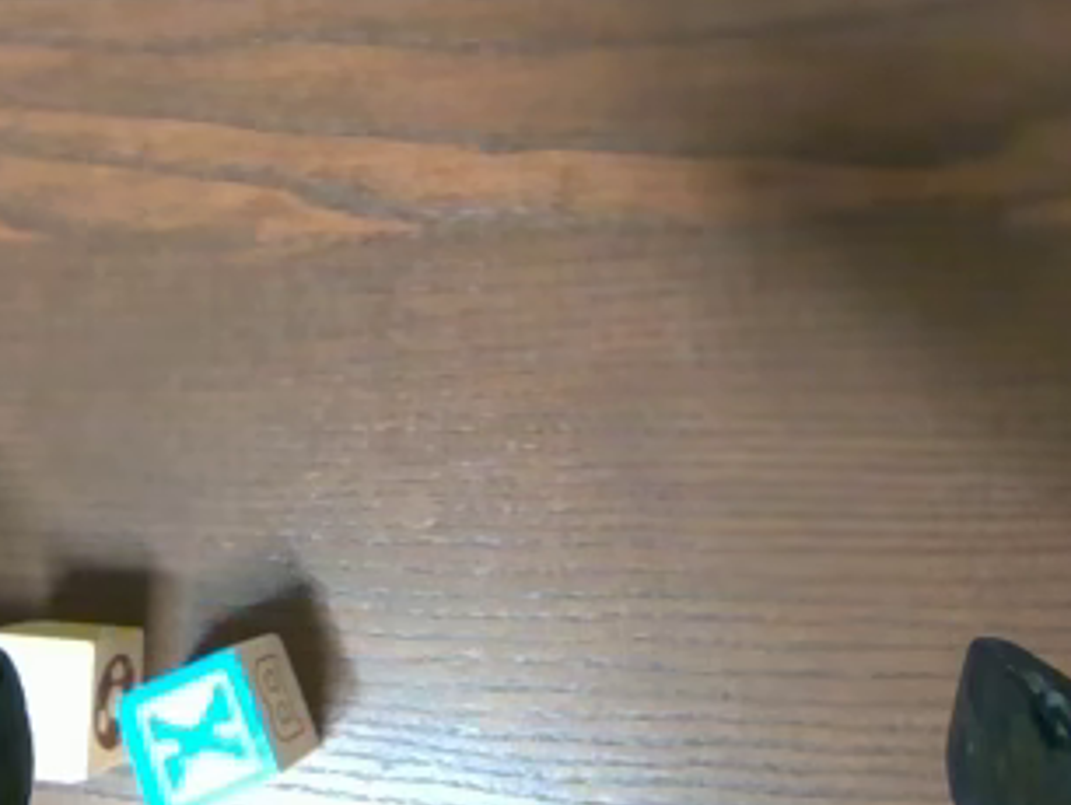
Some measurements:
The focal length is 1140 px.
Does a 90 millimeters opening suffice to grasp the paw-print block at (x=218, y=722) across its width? yes
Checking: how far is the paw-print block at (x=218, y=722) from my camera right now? 0.240 meters or so.
